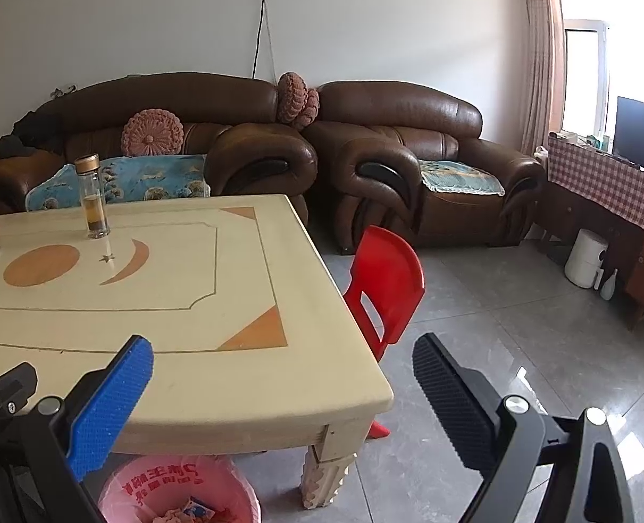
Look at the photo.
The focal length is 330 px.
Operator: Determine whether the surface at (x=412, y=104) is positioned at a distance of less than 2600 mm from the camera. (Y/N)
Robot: Y.
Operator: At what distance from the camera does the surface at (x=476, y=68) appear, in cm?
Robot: 216.5 cm.
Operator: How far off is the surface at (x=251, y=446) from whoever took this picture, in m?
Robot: 0.377 m.
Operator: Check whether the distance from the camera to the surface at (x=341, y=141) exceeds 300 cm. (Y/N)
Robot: N.
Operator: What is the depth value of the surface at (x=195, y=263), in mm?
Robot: 608 mm.
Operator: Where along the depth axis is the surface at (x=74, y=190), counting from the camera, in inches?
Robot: 44.8 in.
